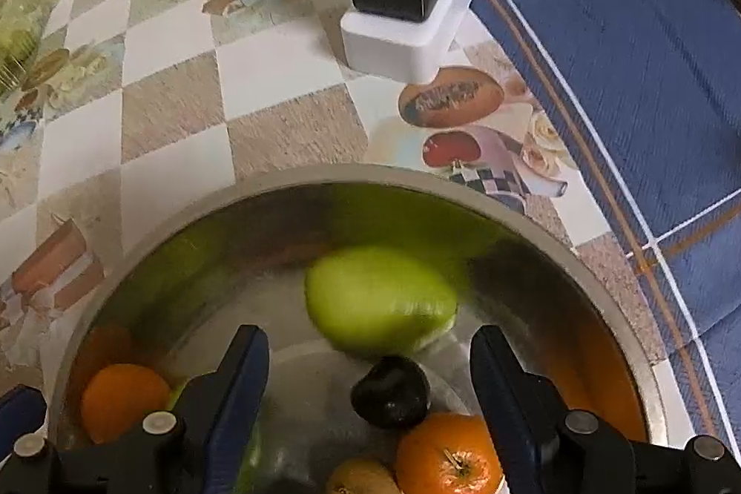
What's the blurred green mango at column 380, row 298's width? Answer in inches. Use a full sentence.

The breadth of the blurred green mango at column 380, row 298 is about 1.5 in.

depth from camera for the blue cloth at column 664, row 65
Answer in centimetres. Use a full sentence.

The blue cloth at column 664, row 65 appears at a camera distance of 20.9 cm.

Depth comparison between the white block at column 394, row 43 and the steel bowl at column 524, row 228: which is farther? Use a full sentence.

Given the white block at column 394, row 43 and the steel bowl at column 524, row 228, the farther one from the lens is the white block.

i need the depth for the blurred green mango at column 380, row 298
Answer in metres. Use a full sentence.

The blurred green mango at column 380, row 298 lies at roughly 0.148 m from the camera.

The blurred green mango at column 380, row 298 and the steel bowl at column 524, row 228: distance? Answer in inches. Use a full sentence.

Going straight from the blurred green mango at column 380, row 298 to the steel bowl at column 524, row 228 covers 2.2 in.

